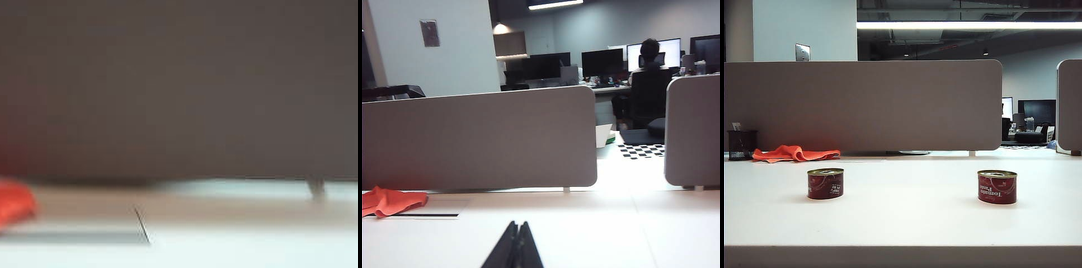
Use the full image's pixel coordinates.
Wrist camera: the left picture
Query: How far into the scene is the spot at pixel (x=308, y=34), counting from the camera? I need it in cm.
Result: Maybe 80.9 centimeters.
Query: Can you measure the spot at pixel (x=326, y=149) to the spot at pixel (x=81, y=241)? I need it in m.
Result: My estimate is 0.419 meters.
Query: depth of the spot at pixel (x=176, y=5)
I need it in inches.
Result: Roughly 29.1 inches from the viewpoint.
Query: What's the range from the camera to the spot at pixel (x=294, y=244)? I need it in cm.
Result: Roughly 79.0 centimeters.
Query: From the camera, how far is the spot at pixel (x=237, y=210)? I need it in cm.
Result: The camera is 85.8 centimeters from the spot at pixel (x=237, y=210).
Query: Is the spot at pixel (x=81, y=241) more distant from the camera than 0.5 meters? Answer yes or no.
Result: yes
